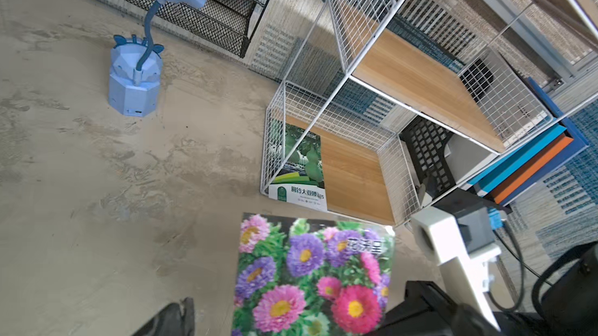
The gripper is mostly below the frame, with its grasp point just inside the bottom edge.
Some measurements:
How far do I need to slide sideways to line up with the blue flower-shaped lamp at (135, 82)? Close to 250 mm left.
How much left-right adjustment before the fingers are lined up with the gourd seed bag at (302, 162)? About 36 mm left.
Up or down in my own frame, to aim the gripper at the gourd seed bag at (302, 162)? It's down in the gripper's frame.
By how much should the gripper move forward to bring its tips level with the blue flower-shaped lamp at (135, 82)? 314 mm forward.
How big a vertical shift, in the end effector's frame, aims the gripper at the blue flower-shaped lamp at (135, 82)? About 13 mm up.
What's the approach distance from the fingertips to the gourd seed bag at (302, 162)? Approximately 408 mm.
